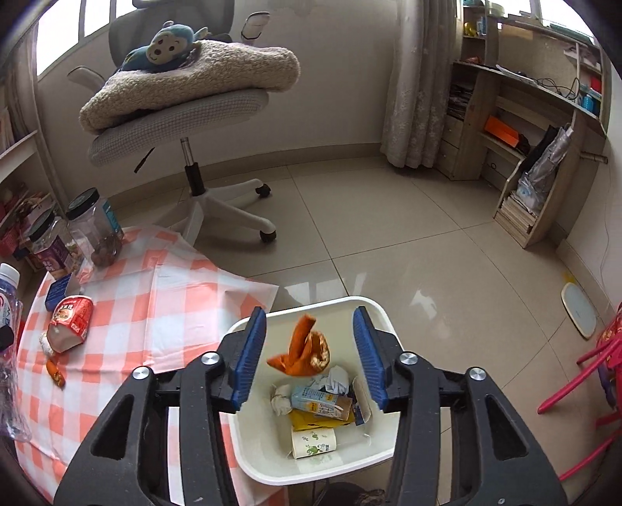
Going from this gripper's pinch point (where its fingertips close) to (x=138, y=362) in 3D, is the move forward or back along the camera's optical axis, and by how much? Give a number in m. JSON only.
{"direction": "forward", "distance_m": 0.124}

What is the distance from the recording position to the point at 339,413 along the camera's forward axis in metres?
0.394

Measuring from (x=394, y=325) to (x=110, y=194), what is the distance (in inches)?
63.16

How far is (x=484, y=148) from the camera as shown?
107.6cm

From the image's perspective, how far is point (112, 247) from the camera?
396mm

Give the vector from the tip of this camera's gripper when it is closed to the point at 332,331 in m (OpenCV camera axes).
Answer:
(0.031, 0.082, 0.230)

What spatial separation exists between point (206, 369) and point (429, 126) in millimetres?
1372

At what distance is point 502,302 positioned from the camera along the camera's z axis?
1.996 feet

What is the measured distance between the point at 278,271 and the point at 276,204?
375 mm

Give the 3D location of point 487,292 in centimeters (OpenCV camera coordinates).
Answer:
(59.6, 12.9, 64.3)

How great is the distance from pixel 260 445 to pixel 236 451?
0.292 ft

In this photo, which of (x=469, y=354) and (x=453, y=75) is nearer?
(x=469, y=354)

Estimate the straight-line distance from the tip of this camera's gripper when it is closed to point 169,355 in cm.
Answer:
26.4

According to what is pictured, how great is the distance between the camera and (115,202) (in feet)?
3.500

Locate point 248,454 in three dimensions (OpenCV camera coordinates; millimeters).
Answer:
(-73, 230, 197)

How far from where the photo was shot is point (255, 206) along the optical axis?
3.256 ft

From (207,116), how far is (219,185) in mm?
802

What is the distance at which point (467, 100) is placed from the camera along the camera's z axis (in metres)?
0.875

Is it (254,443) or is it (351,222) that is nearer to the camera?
(254,443)

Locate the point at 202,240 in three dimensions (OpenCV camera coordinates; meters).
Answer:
(-0.411, -0.054, 0.843)

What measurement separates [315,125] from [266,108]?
288 mm

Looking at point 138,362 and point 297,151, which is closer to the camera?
point 138,362

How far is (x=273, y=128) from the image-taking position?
44.85 inches

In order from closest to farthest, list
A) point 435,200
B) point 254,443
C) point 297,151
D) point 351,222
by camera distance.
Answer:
point 254,443 < point 351,222 < point 435,200 < point 297,151

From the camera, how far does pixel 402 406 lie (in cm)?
6.3

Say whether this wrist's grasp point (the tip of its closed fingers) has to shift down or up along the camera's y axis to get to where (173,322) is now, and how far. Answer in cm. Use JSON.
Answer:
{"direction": "down", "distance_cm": 6.6}

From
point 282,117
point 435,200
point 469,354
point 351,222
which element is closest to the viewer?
point 469,354
